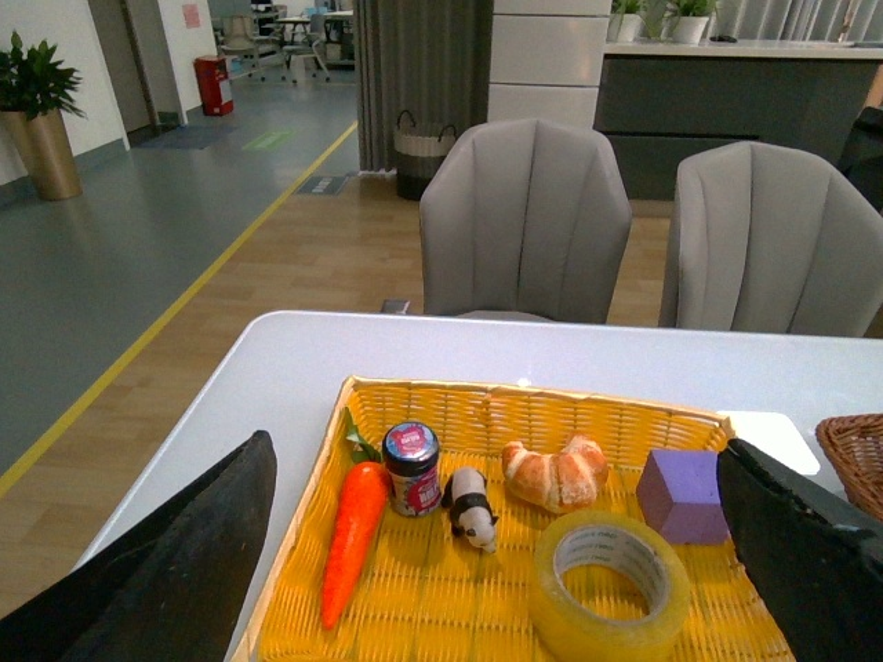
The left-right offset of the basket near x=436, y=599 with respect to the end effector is 1.1 centimeters to the left.
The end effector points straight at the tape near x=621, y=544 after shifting 13.3 centimeters to the right and 28.5 centimeters down.
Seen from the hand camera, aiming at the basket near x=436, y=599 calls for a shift down.
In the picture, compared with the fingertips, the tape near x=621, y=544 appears lower.
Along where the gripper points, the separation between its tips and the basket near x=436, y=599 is 19.0 centimeters.
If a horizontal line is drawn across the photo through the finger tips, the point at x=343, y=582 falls below it.
